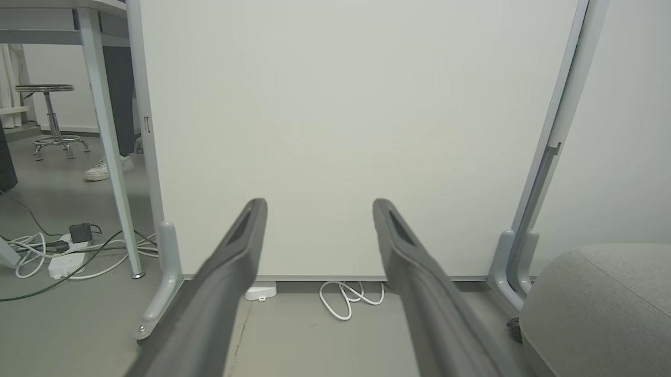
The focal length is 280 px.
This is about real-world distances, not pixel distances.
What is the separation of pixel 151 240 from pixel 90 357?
0.537m

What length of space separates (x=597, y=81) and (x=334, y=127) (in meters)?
0.672

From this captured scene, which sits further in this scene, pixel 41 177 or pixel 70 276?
pixel 41 177

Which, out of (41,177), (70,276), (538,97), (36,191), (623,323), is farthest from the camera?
(41,177)

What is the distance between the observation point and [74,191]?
1.474 meters

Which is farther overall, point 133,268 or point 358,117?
point 133,268

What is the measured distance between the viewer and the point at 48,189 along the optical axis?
1.460 m

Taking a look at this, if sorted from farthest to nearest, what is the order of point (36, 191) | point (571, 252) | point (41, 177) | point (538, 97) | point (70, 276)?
point (41, 177)
point (36, 191)
point (70, 276)
point (538, 97)
point (571, 252)

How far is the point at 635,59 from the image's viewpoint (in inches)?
26.58

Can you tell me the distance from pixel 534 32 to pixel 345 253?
714 millimetres

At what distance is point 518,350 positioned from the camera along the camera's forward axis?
2.348ft

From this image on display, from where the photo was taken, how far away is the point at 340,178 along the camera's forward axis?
0.724 metres

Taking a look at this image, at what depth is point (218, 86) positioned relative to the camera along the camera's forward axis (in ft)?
2.034

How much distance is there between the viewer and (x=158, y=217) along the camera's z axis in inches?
28.24

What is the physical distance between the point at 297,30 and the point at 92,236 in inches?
41.59

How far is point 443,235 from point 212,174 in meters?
0.651

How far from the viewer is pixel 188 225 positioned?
2.411ft

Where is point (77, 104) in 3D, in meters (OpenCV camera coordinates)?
(-2.495, -0.814, 2.574)

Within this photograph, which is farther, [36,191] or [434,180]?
[36,191]

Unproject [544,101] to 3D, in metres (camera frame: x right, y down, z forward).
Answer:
(0.524, -0.219, 0.701)

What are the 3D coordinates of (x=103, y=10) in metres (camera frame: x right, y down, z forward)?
(-0.553, -0.426, 0.629)

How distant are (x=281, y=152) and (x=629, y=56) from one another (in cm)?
89.5

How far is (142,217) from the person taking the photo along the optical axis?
126.4cm
